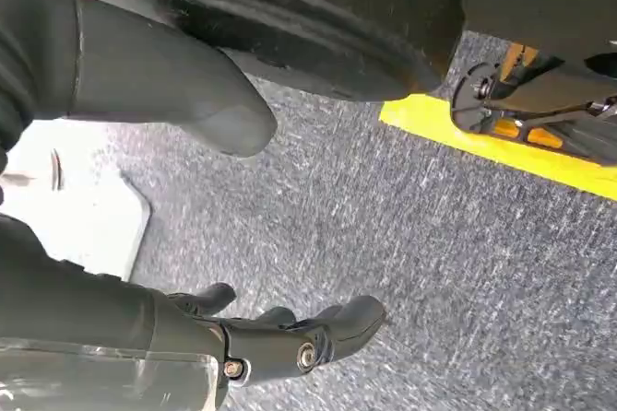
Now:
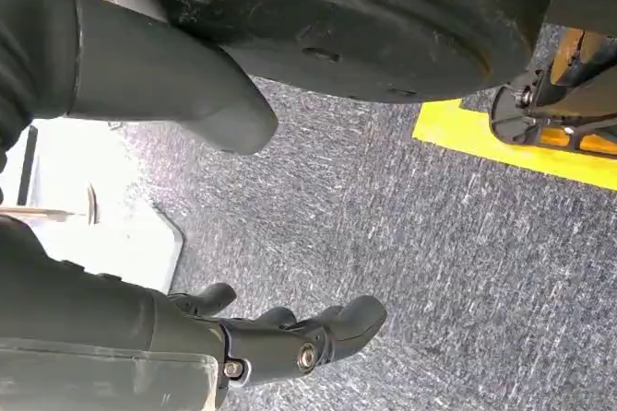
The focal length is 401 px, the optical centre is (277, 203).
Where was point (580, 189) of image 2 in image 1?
[525, 178]
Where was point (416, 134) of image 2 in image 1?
[382, 117]
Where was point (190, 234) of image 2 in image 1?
[158, 204]
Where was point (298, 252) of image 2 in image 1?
[264, 226]
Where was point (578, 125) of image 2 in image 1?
[526, 119]
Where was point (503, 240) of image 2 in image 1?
[454, 222]
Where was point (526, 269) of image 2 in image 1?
[472, 249]
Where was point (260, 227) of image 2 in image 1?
[228, 200]
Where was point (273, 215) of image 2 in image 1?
[241, 188]
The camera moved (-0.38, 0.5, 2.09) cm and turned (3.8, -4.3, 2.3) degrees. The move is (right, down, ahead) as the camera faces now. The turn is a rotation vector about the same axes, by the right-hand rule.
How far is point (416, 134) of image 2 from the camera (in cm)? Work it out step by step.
Match in image 1: (382, 117)
Lens distortion: small
Corrected for the turn = (382, 117) rotated by (-3.8, 4.3, -2.3) degrees = (410, 138)
Disparity in x = 410 - 416 = -6 px, too small to triangulate
Depth by eye ~ 74.4 cm
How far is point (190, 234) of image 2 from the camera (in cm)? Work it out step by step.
Match in image 1: (158, 204)
Lens distortion: small
Corrected for the turn = (158, 204) rotated by (-3.8, 4.3, -2.3) degrees = (190, 234)
Disparity in x = 190 - 190 = 0 px, too small to triangulate
Depth by eye ~ 133.1 cm
